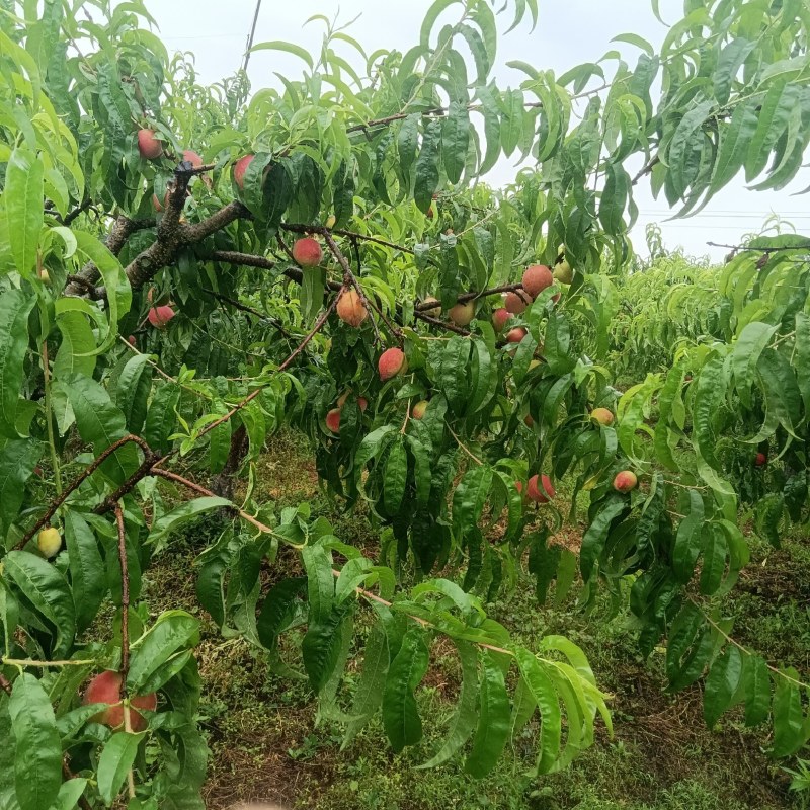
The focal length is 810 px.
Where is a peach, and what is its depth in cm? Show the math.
Pixel: (113, 700)
Edge pixels: (87, 686), (145, 719)
Apparent span = sqrt((145 - 87)^2 + (719 - 686)^2) = 67 px
Real span ≈ 6.8 cm
Depth = focal length * real span / apparent span = 810 * 6.8 / 67 = 82.2 cm
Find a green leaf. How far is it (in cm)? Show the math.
Pixel: (404, 690)
Edge pixels: (396, 752), (413, 627)
Apparent span = sqrt((413 - 396)^2 + (752 - 627)^2) = 126 px
Real span ≈ 11.9 cm
Depth = focal length * real span / apparent span = 810 * 11.9 / 126 = 76.5 cm
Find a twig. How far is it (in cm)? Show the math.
Pixel: (125, 631)
Edge pixels: (118, 501), (131, 797)
Apparent span = sqrt((131 - 118)^2 + (797 - 501)^2) = 296 px
Real span ≈ 28.1 cm
Depth = focal length * real span / apparent span = 810 * 28.1 / 296 = 76.9 cm
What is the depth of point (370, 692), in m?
0.840
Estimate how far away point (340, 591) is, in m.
0.810
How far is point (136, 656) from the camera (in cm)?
78.5
